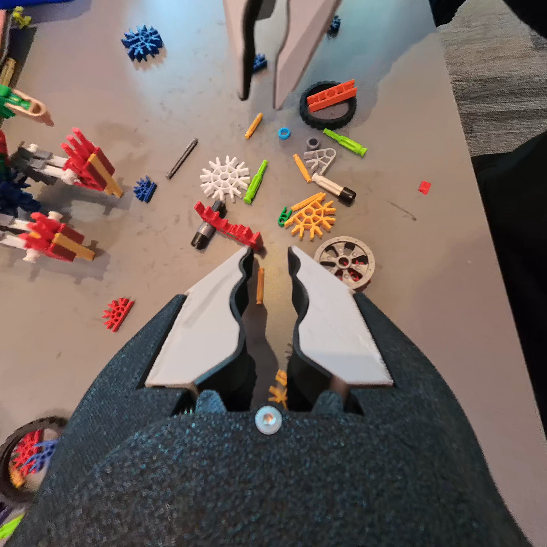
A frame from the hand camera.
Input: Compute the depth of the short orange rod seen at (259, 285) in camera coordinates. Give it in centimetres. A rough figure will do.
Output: About 15 centimetres.
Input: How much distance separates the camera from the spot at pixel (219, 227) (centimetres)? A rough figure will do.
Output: About 16 centimetres.
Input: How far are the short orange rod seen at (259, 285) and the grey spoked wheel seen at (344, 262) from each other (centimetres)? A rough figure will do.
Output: About 6 centimetres.
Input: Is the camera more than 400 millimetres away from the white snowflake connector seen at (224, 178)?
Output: No.
